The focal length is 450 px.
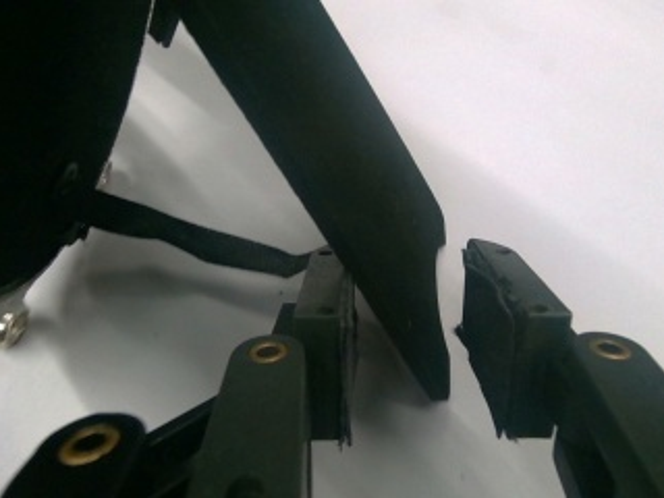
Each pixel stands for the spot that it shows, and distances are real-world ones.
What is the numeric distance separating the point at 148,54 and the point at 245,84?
0.16m

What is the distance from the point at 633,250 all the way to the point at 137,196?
0.17m

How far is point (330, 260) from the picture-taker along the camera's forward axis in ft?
0.31

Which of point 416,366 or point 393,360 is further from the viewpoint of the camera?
point 393,360

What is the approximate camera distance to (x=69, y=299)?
13.6cm

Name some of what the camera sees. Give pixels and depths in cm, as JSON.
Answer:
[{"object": "thin black strap", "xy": [189, 243], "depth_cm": 14.3}, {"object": "black flat easel stand leg", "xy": [368, 208], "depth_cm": 8.3}]

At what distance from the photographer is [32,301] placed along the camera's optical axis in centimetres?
13.5

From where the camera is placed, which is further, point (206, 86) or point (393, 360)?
point (206, 86)

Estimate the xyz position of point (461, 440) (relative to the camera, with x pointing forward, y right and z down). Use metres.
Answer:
(0.116, 0.034, 0.050)

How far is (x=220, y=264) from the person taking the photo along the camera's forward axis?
143 mm

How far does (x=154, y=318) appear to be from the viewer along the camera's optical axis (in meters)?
0.13

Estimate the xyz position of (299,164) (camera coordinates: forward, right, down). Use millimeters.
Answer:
(71, -5, -13)

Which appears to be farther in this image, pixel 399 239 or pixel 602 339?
pixel 399 239

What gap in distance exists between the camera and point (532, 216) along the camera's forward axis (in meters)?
0.16

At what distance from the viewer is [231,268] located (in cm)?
14.4

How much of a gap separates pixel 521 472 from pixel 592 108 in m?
0.16

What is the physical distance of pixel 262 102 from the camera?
0.07 meters

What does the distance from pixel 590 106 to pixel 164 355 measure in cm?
20.2
